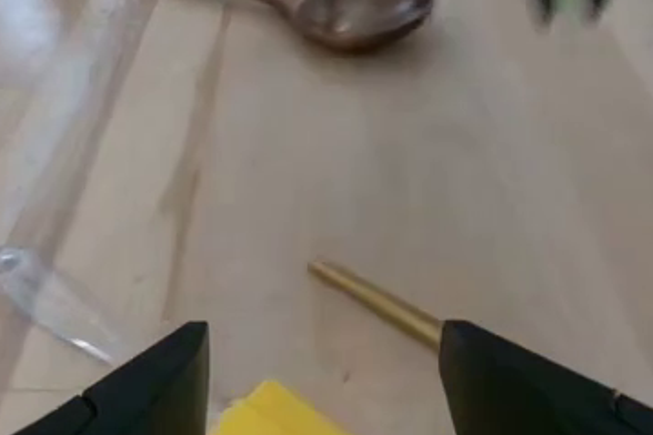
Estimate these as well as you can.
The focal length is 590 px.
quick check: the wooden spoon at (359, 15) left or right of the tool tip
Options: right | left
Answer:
right
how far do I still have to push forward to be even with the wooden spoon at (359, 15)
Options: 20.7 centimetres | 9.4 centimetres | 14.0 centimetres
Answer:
20.7 centimetres
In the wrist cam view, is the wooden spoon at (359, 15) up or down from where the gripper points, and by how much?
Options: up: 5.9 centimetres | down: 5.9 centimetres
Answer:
up: 5.9 centimetres
